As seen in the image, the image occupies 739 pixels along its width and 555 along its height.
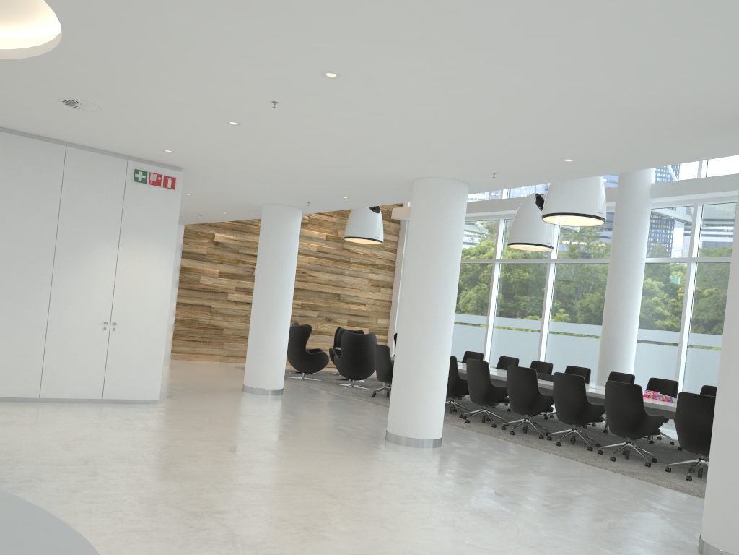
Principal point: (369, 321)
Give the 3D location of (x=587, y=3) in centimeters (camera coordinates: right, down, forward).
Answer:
(110, -161, 324)

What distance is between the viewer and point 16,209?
24.0 feet

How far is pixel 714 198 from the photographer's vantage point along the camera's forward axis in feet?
38.4

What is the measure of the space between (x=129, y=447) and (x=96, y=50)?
10.9 feet

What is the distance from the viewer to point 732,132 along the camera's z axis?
4853 mm

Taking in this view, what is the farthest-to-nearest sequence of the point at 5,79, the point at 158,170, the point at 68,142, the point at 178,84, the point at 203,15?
the point at 158,170 → the point at 68,142 → the point at 5,79 → the point at 178,84 → the point at 203,15

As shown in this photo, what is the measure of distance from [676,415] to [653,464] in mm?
868

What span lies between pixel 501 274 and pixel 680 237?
173 inches

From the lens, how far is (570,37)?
362cm

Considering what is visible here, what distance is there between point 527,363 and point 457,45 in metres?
11.8

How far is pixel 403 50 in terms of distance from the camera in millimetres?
4036

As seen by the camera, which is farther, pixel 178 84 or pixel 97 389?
pixel 97 389

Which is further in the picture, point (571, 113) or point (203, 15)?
point (571, 113)

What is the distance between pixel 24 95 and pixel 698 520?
23.2 ft

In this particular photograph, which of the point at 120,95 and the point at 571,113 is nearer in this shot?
the point at 571,113

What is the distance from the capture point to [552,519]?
4.98 metres

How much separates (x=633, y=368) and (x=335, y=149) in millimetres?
8353

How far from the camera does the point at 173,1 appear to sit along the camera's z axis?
3708 millimetres

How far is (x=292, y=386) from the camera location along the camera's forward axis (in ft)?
39.4

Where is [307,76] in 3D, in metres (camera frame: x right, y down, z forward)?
(-0.45, -1.78, 4.66)

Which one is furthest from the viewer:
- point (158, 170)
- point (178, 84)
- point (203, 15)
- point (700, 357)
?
point (700, 357)

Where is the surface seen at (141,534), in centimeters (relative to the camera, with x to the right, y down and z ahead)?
(-134, 125, 376)

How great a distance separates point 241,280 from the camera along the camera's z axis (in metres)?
15.6
